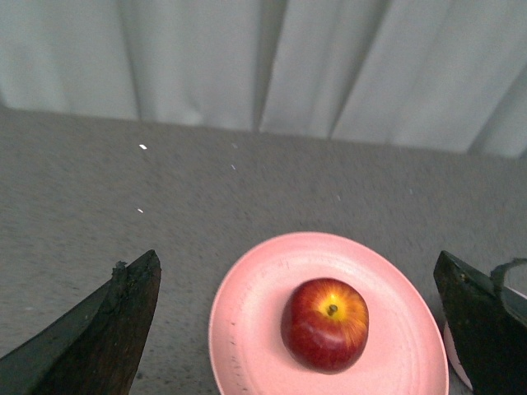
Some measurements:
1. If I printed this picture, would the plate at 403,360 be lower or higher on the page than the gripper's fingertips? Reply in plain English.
The plate at 403,360 is lower in the picture.
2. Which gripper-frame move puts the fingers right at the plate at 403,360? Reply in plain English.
Estimate: 129 mm to the right, 229 mm down and 121 mm forward.
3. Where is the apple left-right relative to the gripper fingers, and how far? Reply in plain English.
40 mm to the right, roughly.
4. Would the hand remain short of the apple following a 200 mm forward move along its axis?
nope
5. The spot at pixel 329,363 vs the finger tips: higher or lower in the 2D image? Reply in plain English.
In the 2D image, the spot at pixel 329,363 appears lower than the finger tips.
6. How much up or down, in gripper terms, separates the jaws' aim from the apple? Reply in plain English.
Approximately 152 mm down.
